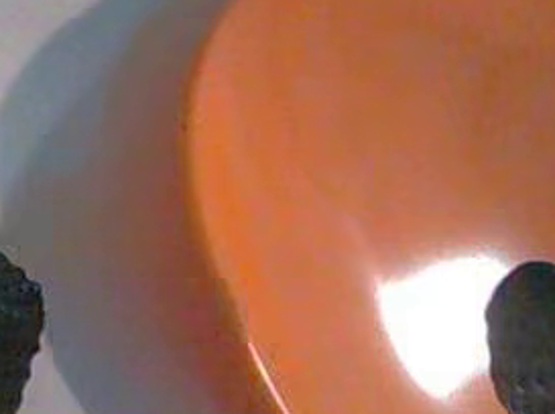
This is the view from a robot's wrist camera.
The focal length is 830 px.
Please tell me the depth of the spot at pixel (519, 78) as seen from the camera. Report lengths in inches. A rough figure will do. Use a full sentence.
The distance from the camera to the spot at pixel (519, 78) is 10 inches.
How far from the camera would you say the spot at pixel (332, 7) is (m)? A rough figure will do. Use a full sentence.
Looking through the camera, the spot at pixel (332, 7) is about 0.20 metres away.
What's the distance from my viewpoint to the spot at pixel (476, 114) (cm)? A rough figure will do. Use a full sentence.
Measured from the camera, the spot at pixel (476, 114) is 22 centimetres away.
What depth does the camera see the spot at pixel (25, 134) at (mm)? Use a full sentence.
The spot at pixel (25, 134) lies at roughly 146 millimetres from the camera.
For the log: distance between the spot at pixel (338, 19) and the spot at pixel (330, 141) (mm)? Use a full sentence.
A string stretched from the spot at pixel (338, 19) to the spot at pixel (330, 141) would measure 38 millimetres.
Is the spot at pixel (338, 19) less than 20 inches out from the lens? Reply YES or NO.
YES
